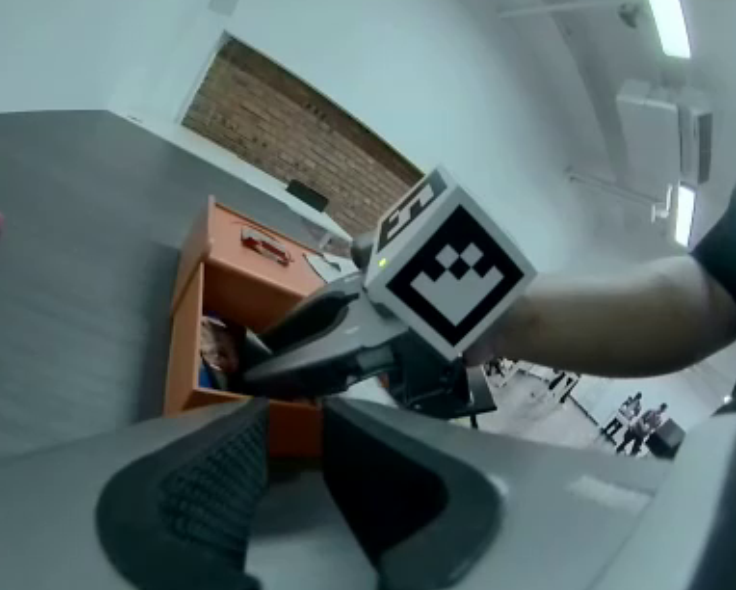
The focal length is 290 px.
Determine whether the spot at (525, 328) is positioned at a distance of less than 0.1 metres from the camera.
no
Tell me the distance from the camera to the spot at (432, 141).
approximately 2.11 metres
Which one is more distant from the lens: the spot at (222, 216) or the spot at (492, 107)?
the spot at (492, 107)
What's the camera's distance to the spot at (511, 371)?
approximately 4.00 metres
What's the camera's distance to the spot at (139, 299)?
approximately 0.20 metres
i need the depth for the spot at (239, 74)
approximately 1.36 metres
